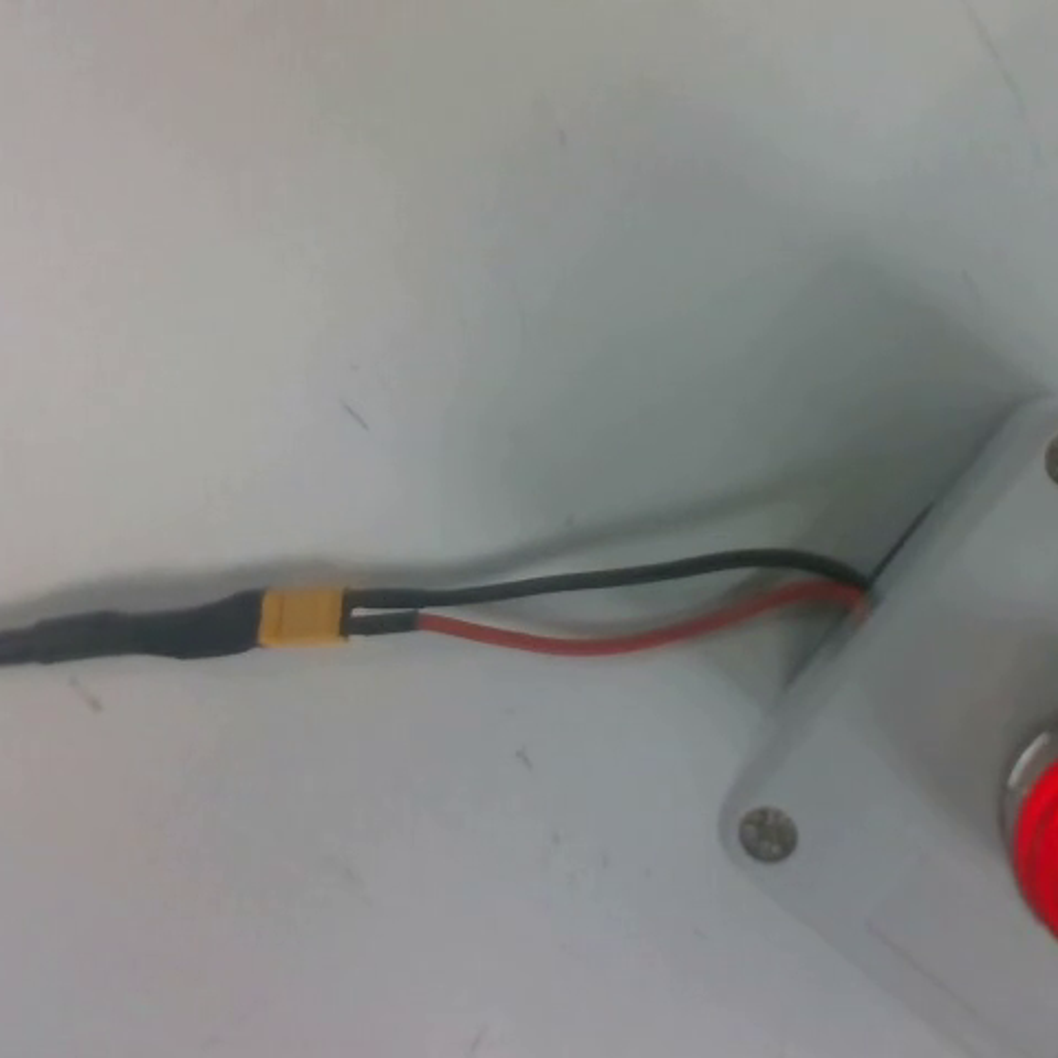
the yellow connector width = 0.4 inches
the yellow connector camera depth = 9.8 inches
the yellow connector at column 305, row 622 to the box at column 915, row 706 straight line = 5.1 inches
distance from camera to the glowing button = 5.7 inches
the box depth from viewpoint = 6.4 inches
